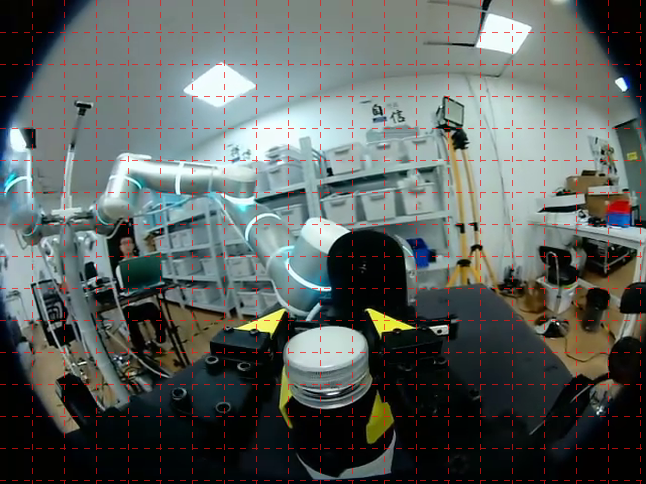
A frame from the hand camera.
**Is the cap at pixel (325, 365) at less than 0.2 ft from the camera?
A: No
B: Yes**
A

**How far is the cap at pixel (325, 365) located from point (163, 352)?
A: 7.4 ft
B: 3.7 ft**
A

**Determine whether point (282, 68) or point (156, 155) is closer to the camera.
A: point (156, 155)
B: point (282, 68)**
B

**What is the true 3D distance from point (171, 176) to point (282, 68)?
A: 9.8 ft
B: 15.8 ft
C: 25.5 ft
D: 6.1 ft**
D

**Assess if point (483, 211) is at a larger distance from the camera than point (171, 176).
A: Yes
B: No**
A

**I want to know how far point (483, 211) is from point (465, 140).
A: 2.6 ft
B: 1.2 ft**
A

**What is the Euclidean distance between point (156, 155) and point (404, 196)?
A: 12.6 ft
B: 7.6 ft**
A

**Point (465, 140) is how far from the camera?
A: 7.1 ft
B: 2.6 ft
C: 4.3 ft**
C

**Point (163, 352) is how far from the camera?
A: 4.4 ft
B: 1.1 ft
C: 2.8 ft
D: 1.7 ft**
A

